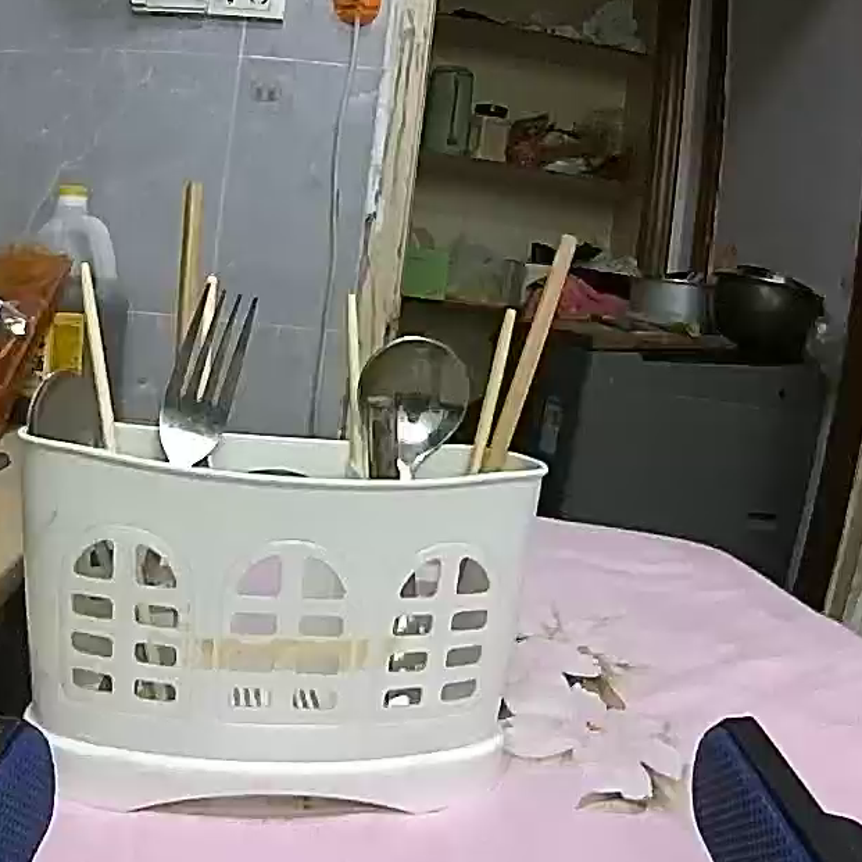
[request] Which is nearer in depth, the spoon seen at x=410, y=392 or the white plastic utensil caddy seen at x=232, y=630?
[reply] the white plastic utensil caddy
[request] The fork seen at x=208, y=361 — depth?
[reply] It's roughly 307 mm from the lens.
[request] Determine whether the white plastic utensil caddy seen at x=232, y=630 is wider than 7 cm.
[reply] yes
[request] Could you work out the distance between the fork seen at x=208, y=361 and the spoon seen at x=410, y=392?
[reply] That's roughly 75 mm.
